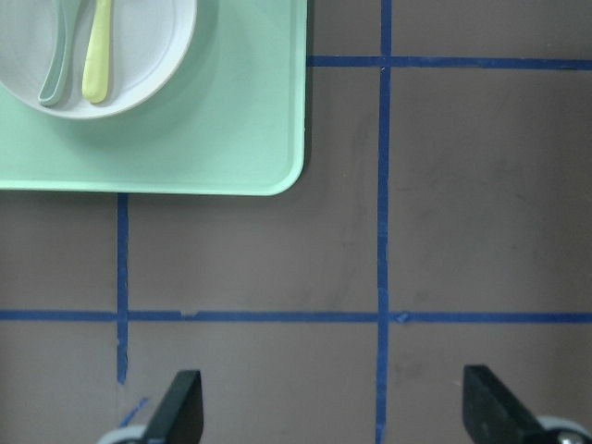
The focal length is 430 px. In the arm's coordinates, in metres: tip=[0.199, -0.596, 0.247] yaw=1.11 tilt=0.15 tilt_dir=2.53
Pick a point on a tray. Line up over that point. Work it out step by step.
Tray: at (220, 131)
Spot straight below the gripper: (308, 297)
Offset right in the image ~ -0.077 m
Offset up in the image ~ 0.156 m
Image right, in the arm's axes = (cos(yaw), sin(yaw)) = (cos(1.11), sin(1.11)) = (0.445, 0.896)
Image up, in the arm's axes = (-sin(yaw), cos(yaw)) = (-0.896, 0.445)
Move = offset right * image right + offset up * image up = -0.077 * (0.445, 0.896) + 0.156 * (-0.896, 0.445) = (-0.174, 0.000) m
Goal = tip + move = (0.199, -0.596) + (-0.174, 0.000) = (0.025, -0.596) m
Distance to move = sqrt((-0.174)**2 + 0.000**2) = 0.174 m
Lined up before the move (within 0.02 m)? 0.174 >= 0.02, so no
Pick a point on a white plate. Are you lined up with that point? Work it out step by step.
White plate: at (153, 30)
Spot straight below the gripper: (308, 297)
Offset right in the image ~ -0.135 m
Offset up in the image ~ 0.248 m
Image right, in the arm's axes = (cos(yaw), sin(yaw)) = (cos(1.11), sin(1.11)) = (0.445, 0.896)
Image up, in the arm's axes = (-sin(yaw), cos(yaw)) = (-0.896, 0.445)
Move = offset right * image right + offset up * image up = -0.135 * (0.445, 0.896) + 0.248 * (-0.896, 0.445) = (-0.282, -0.011) m
Goal = tip + move = (0.199, -0.596) + (-0.282, -0.011) = (-0.083, -0.607) m
Distance to move = sqrt((-0.282)**2 + (-0.011)**2) = 0.282 m
Lined up (within 0.02 m)? 0.282 >= 0.02, so no
